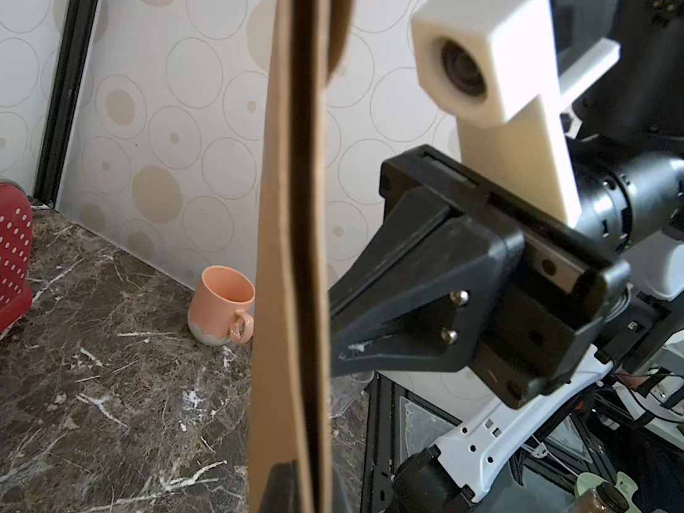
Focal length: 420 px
For this image, determine the depth of the pink mug located at (224, 301).
1. 191 cm 2. 108 cm 3. 60 cm
3. 60 cm
Based on this photo, what's the distance between the spot at pixel (111, 498) and the pink mug located at (224, 301)?
1. 45 cm 2. 16 cm 3. 9 cm 4. 27 cm
4. 27 cm
Is distance camera to the spot at pixel (636, 169) smaller than 31 cm?
1. Yes 2. No
1. Yes
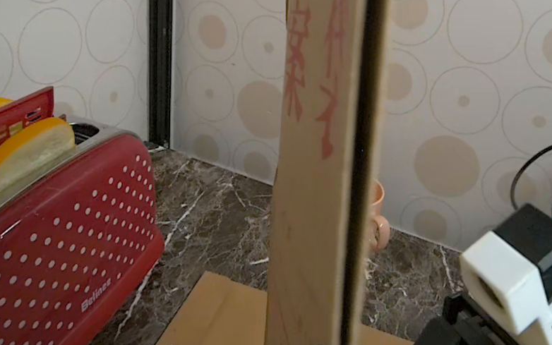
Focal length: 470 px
For this image, determine the depth of the red toaster located at (53, 268).
1. 82 cm 2. 48 cm
2. 48 cm
Based on this photo, what's the distance between the red toaster located at (53, 268) and the spot at pixel (147, 5)?
1. 51 cm 2. 24 cm
1. 51 cm
Is distance camera to the spot at pixel (236, 165) smaller than 66 cm?
1. No 2. Yes
1. No
